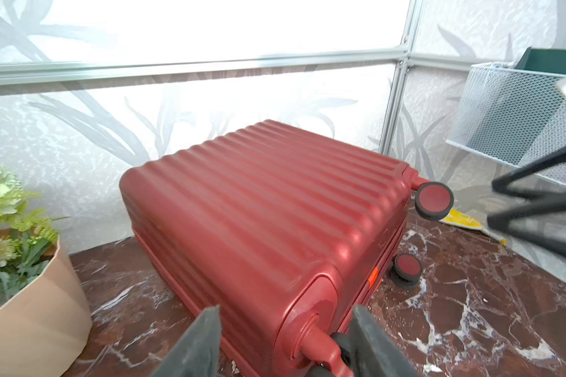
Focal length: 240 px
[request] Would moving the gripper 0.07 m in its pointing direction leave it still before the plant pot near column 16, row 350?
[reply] Yes
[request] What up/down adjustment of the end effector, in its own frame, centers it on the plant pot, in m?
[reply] In the wrist view, the vertical jog that puts the tool tip in line with the plant pot is 0.226 m down.
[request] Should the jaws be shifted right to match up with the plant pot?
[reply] No
